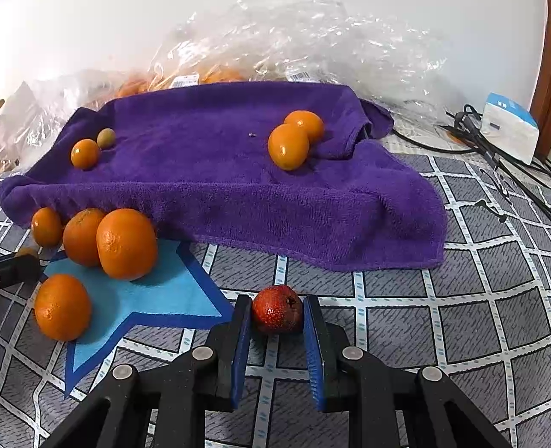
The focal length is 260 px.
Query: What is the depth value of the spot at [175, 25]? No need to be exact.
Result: 35 centimeters
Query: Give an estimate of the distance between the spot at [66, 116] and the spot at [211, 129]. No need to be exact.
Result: 28 centimeters
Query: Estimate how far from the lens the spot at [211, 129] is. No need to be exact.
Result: 26 centimeters
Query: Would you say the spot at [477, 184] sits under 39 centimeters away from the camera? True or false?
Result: true
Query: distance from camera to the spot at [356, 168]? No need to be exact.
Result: 17 centimeters
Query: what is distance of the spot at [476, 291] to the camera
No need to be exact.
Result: 12 centimeters
